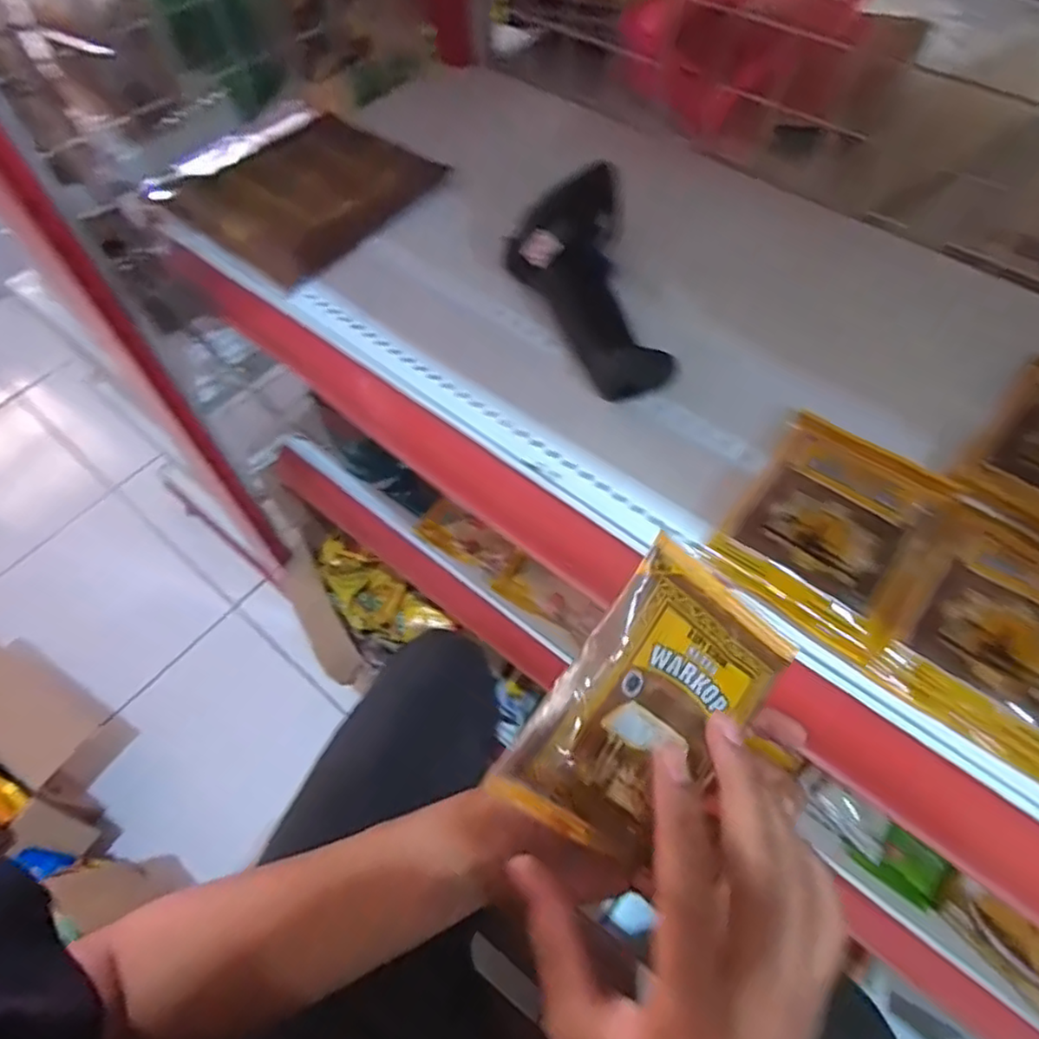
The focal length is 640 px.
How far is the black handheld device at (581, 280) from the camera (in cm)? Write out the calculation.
Opposite edges: (558, 182), (626, 400)
Actual span ≈ 15.1 cm
Span in the image = √((626 - 558)² + (400 - 182)²) = 228 px
Depth = focal length · actual span / span in the image = 640 · 15.1 / 228 = 42.4 cm
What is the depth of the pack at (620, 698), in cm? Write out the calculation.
Opposite edges: (732, 590), (557, 834)
Actual span ≈ 12.6 cm
Span in the image = √((732 - 557)² + (834 - 590)²) = 300 px
Depth = focal length · actual span / span in the image = 640 · 12.6 / 300 = 26.9 cm
